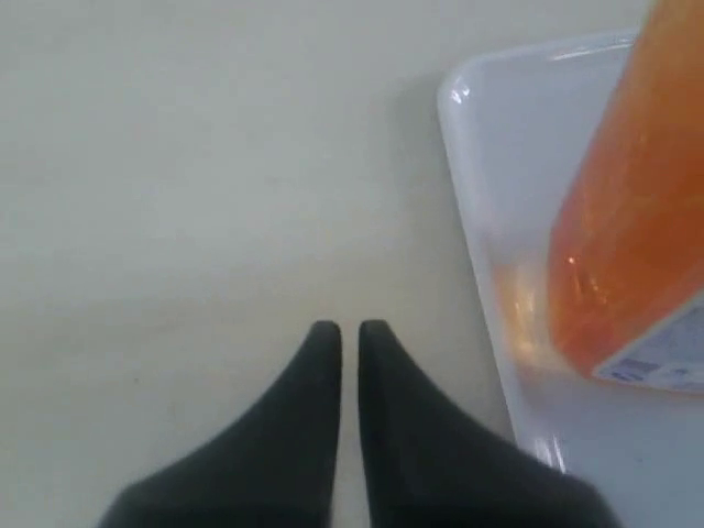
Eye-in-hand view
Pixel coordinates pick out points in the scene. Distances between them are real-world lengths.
How far does point (242,178) sit from point (376,132)? A rough figure will do. Spell it out. three inches
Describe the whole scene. Two dark gripper fingers point up from the bottom of the view over a plain, pale surface. On the right is a shallow white tray with raised edges, partly out of view. A shiny orange object with a whitish printed patch sits in it, also cut off by the edge of the photo.
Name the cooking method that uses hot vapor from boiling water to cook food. Steaming
I want to know how far point (460,385) is from the camera. A rough figure will do. Spell it out. nine inches
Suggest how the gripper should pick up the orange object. Move right until the jaws are on either side of it, then close them gently so its smooth surface isn't crushed.
Say whether the tray at (485,220) is located less than 20 inches from the camera that shot this. yes
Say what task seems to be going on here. The gripper seems to be either picking up an orange item from a white tray or moving away after placing it there.
